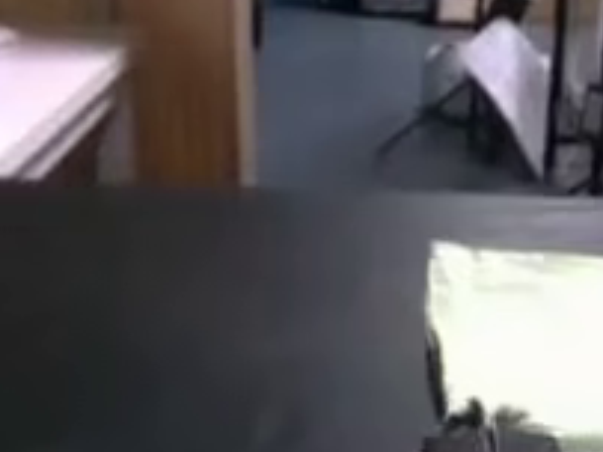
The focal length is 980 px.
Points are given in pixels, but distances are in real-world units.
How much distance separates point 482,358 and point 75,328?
178mm

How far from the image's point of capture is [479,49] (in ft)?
10.720

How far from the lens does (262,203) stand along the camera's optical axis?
1.917 ft

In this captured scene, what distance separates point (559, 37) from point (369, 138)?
83.2cm

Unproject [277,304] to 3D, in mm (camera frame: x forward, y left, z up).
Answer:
(464, 10, -37)

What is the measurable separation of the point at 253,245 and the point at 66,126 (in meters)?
0.386

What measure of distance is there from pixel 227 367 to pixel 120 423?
0.053 metres

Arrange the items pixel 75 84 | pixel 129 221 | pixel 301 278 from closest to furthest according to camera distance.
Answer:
pixel 301 278
pixel 129 221
pixel 75 84

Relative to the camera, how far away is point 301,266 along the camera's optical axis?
0.503 m

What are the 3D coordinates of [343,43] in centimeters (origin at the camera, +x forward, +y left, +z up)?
(531.4, -23.8, 98.9)

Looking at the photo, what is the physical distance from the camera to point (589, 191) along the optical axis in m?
2.420

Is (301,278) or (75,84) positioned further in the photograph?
(75,84)

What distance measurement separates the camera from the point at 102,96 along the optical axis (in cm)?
99.9

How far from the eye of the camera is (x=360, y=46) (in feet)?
17.480

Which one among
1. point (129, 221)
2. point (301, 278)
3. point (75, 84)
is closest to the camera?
point (301, 278)

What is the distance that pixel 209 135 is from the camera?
1102mm

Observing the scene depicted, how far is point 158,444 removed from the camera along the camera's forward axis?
360 mm

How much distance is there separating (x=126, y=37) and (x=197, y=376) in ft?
2.551

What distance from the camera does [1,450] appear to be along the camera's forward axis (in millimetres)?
359

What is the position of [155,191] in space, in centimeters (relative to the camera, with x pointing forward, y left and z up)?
(60.3, 8.4, 2.1)

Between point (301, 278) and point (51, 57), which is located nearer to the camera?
point (301, 278)

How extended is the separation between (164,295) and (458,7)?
226.27 inches
